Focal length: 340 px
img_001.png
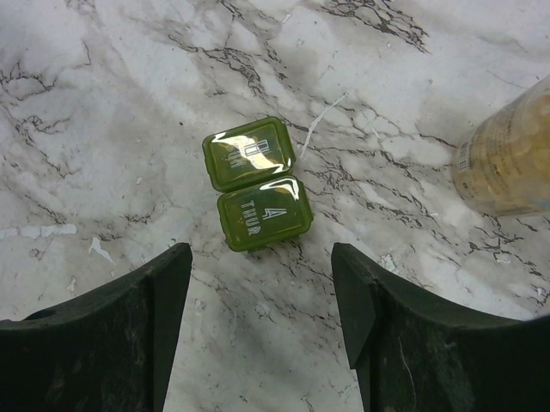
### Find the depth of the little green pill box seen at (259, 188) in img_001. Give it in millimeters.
About 156 mm.

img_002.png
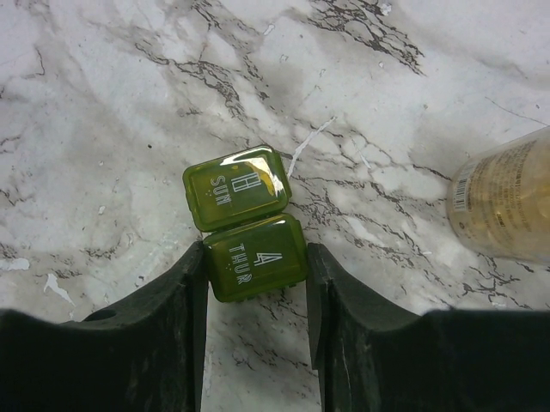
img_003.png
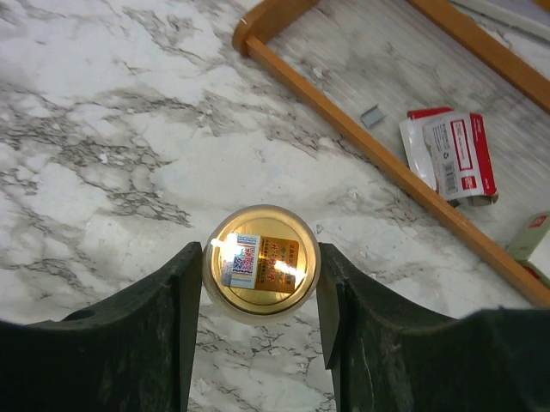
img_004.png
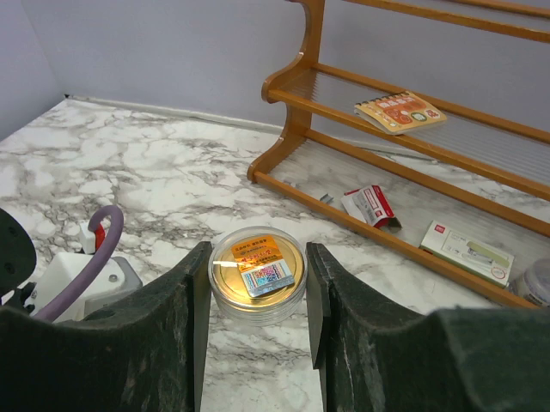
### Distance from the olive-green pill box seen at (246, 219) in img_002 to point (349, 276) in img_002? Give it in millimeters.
About 51 mm.

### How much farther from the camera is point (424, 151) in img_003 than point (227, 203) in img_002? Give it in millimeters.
149 mm.

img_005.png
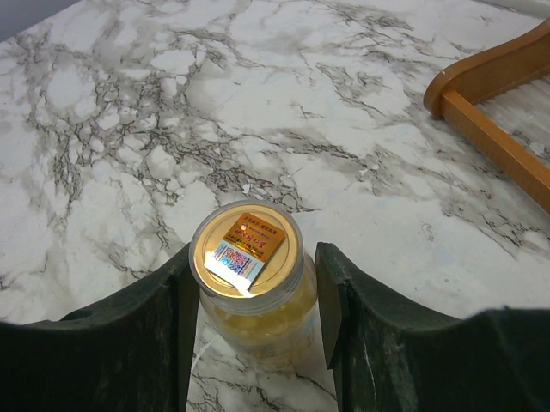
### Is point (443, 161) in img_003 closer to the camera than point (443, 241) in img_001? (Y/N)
N.

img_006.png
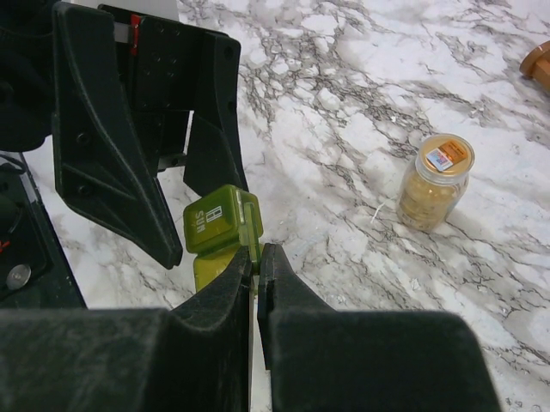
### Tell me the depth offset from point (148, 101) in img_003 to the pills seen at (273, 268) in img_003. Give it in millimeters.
About -176 mm.

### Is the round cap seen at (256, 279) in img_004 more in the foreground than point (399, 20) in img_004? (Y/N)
Y.

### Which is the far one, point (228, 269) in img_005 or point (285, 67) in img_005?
Point (285, 67) in img_005.

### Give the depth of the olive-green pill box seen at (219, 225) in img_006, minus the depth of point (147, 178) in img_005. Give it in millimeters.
-102 mm.

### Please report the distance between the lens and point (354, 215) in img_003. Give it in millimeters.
About 283 mm.

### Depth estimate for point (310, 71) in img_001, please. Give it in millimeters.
About 185 mm.

